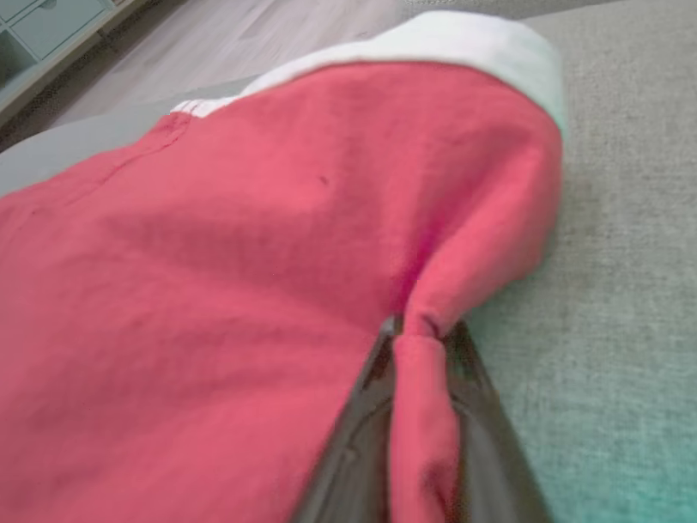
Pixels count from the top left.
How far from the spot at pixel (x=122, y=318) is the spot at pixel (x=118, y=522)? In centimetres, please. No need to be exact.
approximately 4cm

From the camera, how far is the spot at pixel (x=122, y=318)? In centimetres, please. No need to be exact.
approximately 10cm

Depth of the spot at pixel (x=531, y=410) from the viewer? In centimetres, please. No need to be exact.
approximately 8cm

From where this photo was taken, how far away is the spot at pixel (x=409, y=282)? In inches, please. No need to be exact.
approximately 4in

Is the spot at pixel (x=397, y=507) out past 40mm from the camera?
yes

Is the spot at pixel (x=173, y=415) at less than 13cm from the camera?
yes

